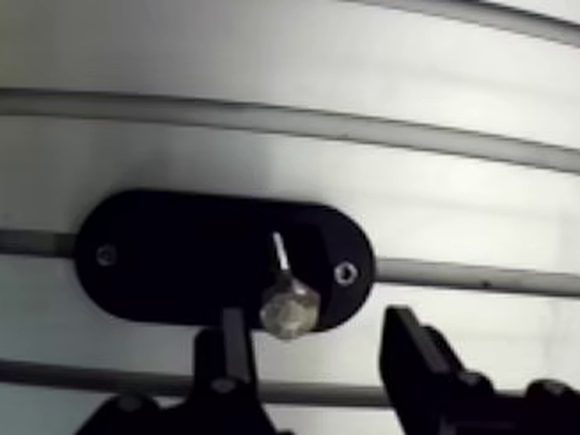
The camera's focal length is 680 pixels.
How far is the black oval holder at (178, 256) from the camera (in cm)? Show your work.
Actual size ≈ 10.3 cm
Edges: (73, 250), (374, 273)
Apparent size = √((374 − 73)² + (273 − 250)²) = 302 px
Depth = focal length × actual size ÷ apparent size = 680 × 10.3 ÷ 302 = 23.2 cm
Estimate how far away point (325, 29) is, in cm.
22.3
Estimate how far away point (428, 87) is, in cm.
22.8
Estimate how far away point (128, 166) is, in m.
0.233
